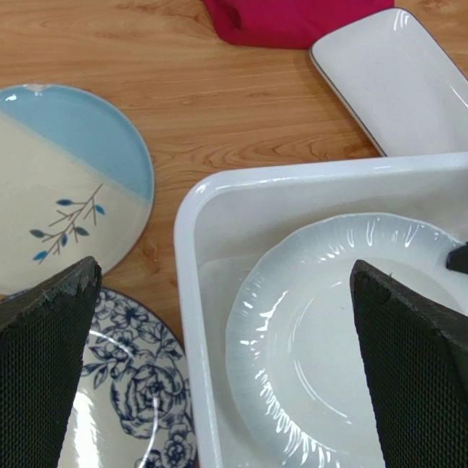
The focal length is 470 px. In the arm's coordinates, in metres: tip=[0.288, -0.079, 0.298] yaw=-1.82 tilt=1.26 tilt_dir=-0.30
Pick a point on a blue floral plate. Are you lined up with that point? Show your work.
Blue floral plate: at (130, 425)
Going straight down, the gripper lands at: (189, 325)
Error right in the picture: about -0.032 m
Error up in the picture: about -0.059 m
Picture right, in the arm's axes = (cos(yaw), sin(yaw)) = (cos(-1.82), sin(-1.82)) = (-0.247, -0.969)
Picture up, in the arm's axes = (-sin(yaw), cos(yaw)) = (0.969, -0.247)
Move = error right * picture right + error up * picture up = -0.032 * (-0.247, -0.969) + (-0.059) * (0.969, -0.247) = (-0.049, 0.046) m
New position = tip + move = (0.288, -0.079) + (-0.049, 0.046) = (0.239, -0.033) m
Distance to move = sqrt((-0.049)^2 + 0.046^2) = 0.067 m
Lined up (within 0.02 m)? 0.067 >= 0.02, so no
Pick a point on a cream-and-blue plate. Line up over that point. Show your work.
Cream-and-blue plate: at (33, 189)
Going straight down, the gripper lands at: (189, 325)
Error right in the picture: about -0.135 m
Error up in the picture: about 0.140 m
Picture right, in the arm's axes = (cos(yaw), sin(yaw)) = (cos(-1.82), sin(-1.82)) = (-0.247, -0.969)
Picture up, in the arm's axes = (-sin(yaw), cos(yaw)) = (0.969, -0.247)
Move = error right * picture right + error up * picture up = -0.135 * (-0.247, -0.969) + 0.140 * (0.969, -0.247) = (0.169, 0.096) m
New position = tip + move = (0.288, -0.079) + (0.169, 0.096) = (0.457, 0.017) m
Distance to move = sqrt(0.169^2 + 0.096^2) = 0.194 m
Lined up before moving (within 0.02 m)? 0.194 >= 0.02, so no
